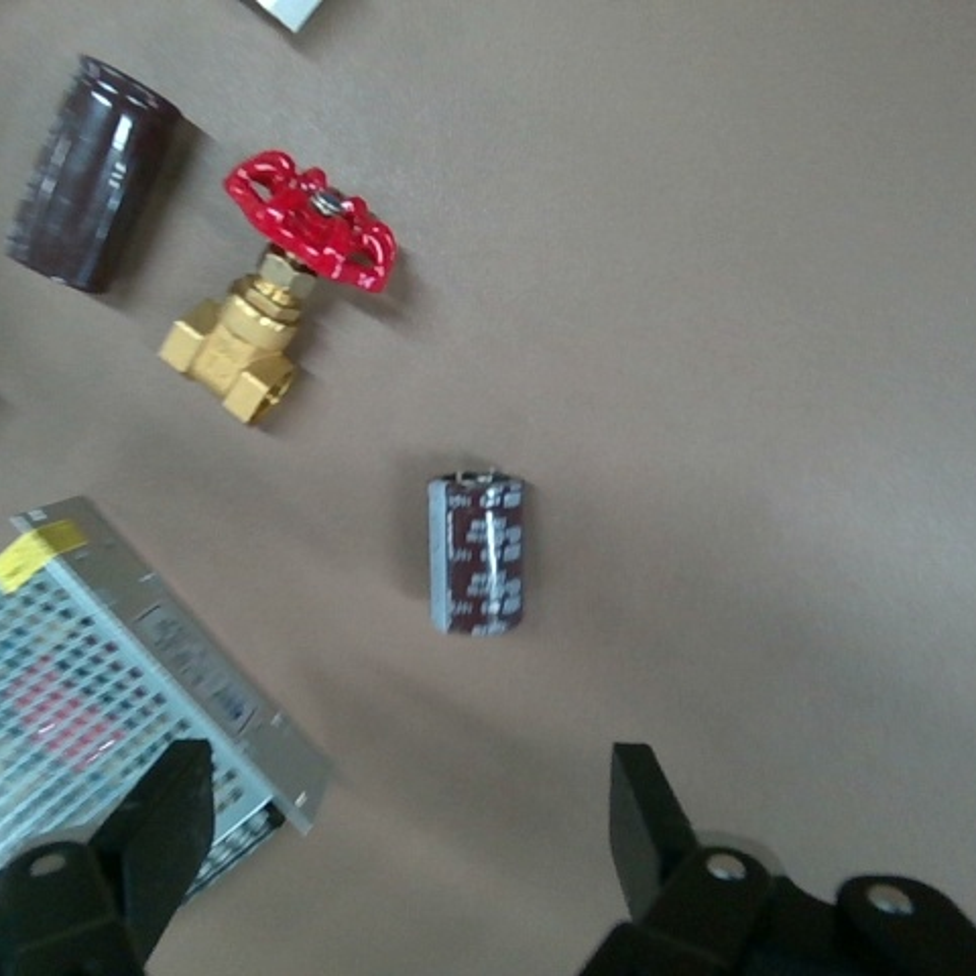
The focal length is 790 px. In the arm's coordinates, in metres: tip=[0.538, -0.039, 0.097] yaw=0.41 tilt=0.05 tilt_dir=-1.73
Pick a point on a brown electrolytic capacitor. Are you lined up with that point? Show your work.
Brown electrolytic capacitor: at (102, 153)
Spot straight below the gripper: (438, 637)
Gap right in the picture ≈ -0.091 m
Gap up in the picture ≈ 0.154 m
Picture right, in the arm's axes = (cos(yaw), sin(yaw)) = (cos(0.41), sin(0.41)) = (0.917, 0.399)
Picture up, in the arm's axes = (-sin(yaw), cos(yaw)) = (-0.399, 0.917)
Move = gap right × picture right + gap up × picture up = -0.091 × (0.917, 0.399) + 0.154 × (-0.399, 0.917) = (-0.145, 0.105) m
New position = tip + move = (0.538, -0.039) + (-0.145, 0.105) = (0.393, 0.066) m
Distance to move = √((-0.145)² + 0.105²) = 0.179 m
Lined up (within 0.02 m)? 0.179 ≥ 0.02, so no
